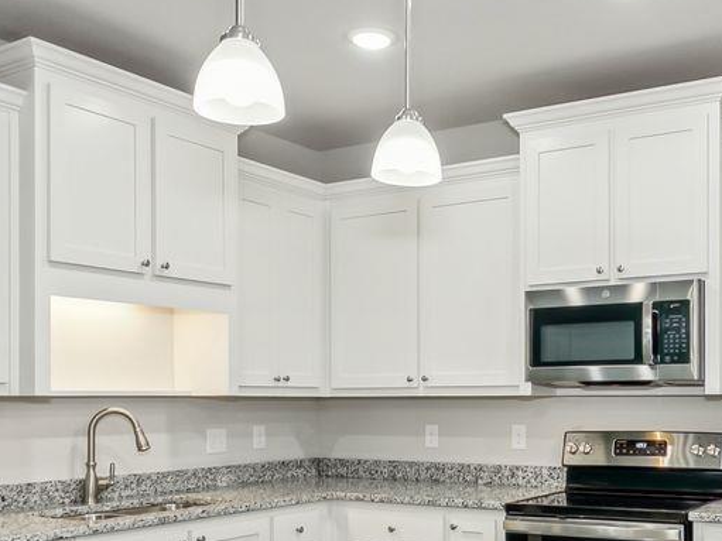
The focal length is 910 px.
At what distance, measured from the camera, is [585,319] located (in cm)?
367

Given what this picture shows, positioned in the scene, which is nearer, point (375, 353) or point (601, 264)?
point (601, 264)

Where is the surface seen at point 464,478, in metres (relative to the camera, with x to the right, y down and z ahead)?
(0.51, 1.03, 4.43)

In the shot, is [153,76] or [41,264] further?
[153,76]

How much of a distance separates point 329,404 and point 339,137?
4.71ft

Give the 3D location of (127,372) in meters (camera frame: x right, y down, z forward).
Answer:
(-0.96, 0.45, 4.04)

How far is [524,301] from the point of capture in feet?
12.8

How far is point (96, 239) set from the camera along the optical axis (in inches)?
139

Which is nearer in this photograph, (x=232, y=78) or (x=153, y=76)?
(x=232, y=78)

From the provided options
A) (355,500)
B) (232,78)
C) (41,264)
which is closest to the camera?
(232,78)

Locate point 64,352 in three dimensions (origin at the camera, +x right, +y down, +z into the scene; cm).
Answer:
(-116, 35, 388)

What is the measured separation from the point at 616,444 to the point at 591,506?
0.44 meters

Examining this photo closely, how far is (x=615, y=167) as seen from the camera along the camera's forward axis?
3.66 m

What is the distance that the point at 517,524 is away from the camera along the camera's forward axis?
11.5 feet

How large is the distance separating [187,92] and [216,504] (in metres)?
1.76

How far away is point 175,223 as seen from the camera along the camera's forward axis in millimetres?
3836

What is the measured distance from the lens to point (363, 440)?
4.89 m

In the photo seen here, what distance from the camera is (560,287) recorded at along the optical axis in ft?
12.3

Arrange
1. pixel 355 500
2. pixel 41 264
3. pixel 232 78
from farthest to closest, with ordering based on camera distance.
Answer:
pixel 355 500
pixel 41 264
pixel 232 78

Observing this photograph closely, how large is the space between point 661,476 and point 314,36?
2.26m

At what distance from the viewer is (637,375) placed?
11.4 ft

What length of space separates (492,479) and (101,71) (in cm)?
242

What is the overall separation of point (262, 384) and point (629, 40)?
7.11 ft
